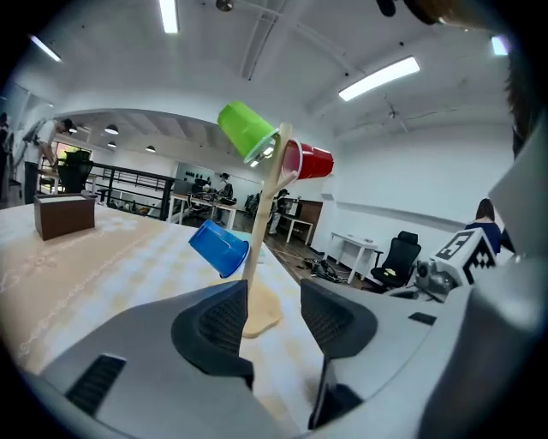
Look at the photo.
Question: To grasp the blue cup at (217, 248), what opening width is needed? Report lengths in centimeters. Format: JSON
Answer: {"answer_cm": 5.4}

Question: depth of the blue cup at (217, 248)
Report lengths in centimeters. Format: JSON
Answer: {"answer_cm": 17.5}

